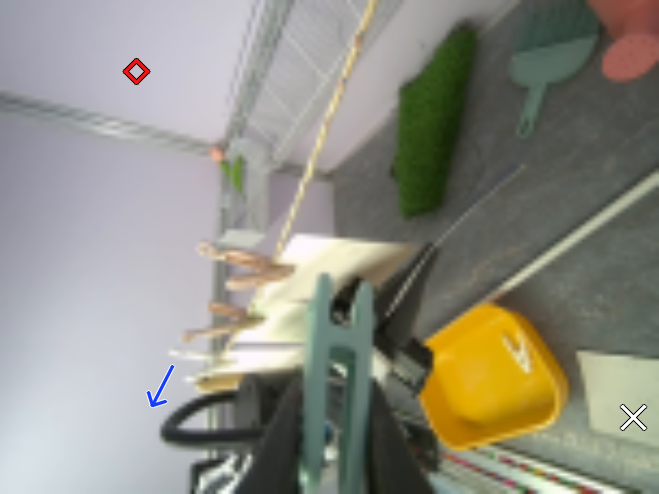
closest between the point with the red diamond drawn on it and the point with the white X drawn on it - the point with the white X drawn on it
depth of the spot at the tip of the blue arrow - 68.9 centimetres
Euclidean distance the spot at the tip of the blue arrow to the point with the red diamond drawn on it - 73.1 centimetres
